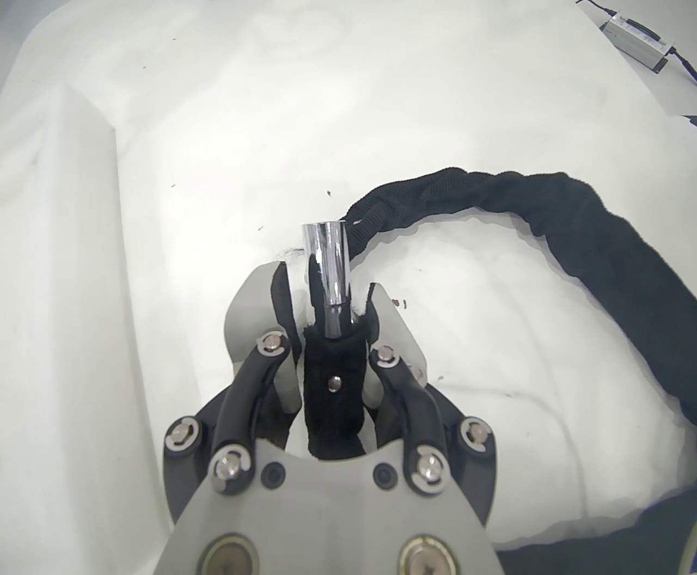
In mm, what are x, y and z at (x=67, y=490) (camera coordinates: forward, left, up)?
(99, 115, -86)

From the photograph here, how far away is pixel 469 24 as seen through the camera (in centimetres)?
17.5

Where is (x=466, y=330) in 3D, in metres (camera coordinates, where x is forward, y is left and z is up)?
(0.125, -0.064, -0.019)

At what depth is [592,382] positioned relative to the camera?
4.33 inches

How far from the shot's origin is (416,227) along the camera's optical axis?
5.57 inches

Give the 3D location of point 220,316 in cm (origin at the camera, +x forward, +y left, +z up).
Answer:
(14.5, 6.3, -1.4)

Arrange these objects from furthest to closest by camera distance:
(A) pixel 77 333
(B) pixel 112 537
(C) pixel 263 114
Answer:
(C) pixel 263 114 → (A) pixel 77 333 → (B) pixel 112 537

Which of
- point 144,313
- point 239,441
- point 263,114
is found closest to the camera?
point 239,441

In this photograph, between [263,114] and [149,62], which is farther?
[149,62]

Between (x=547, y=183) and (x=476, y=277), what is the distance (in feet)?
0.175

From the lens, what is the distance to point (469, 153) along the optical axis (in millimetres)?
149

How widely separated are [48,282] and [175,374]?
0.258 feet

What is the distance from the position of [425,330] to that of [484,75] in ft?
0.571

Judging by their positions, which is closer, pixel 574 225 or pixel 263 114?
pixel 574 225

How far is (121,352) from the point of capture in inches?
5.59

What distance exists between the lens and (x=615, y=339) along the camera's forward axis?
0.113 m

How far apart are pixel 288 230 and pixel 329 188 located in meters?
0.035

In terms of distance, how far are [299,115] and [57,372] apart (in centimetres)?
20.0

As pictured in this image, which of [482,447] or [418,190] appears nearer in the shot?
[482,447]

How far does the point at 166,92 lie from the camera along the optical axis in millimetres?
202

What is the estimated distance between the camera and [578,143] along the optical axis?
141mm

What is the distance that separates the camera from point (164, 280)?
0.514 feet

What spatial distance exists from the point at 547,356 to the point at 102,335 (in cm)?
22.7
